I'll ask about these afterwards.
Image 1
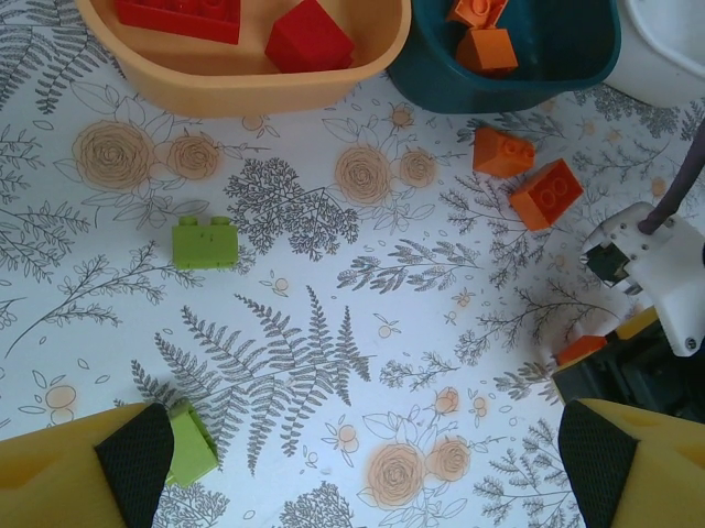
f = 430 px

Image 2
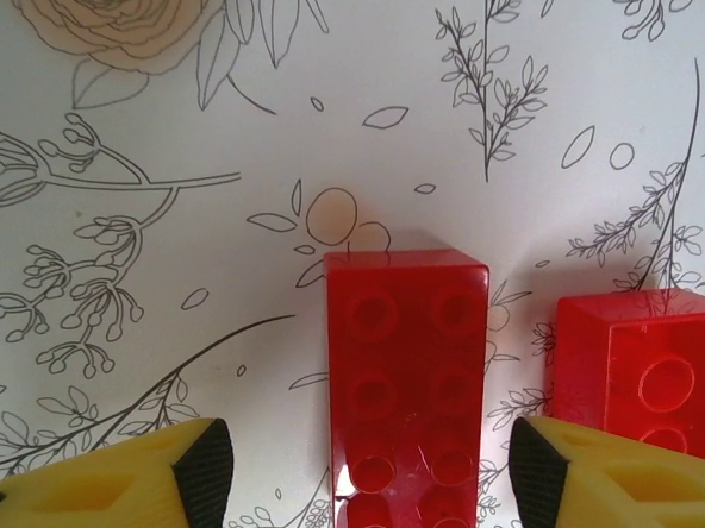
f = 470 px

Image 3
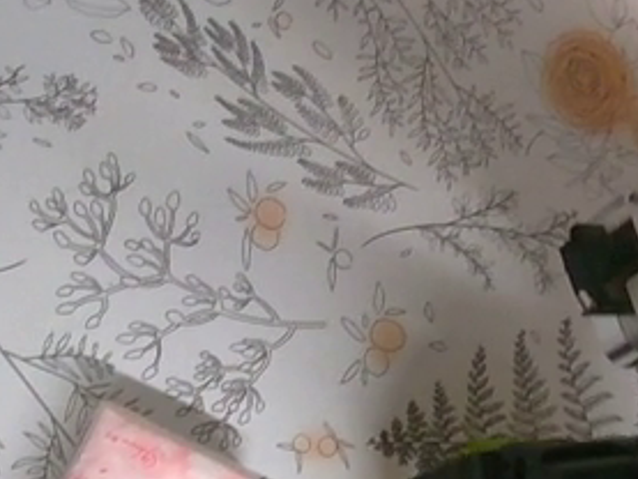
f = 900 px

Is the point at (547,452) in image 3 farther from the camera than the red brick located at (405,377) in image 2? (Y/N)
Y

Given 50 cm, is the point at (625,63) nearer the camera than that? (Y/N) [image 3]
Y

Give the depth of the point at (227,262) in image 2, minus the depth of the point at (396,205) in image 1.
-18.9 cm

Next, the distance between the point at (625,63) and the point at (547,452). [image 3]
19.8 cm

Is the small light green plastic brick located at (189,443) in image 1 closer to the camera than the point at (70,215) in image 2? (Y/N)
N

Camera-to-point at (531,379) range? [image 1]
31.5 cm

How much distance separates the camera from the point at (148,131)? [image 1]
24.2 cm

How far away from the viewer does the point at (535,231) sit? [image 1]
33.1 cm

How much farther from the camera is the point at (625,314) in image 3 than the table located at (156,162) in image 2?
12.9 cm

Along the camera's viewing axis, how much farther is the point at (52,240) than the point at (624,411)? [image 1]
13.8 cm

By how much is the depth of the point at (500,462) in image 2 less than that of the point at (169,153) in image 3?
17.5 cm

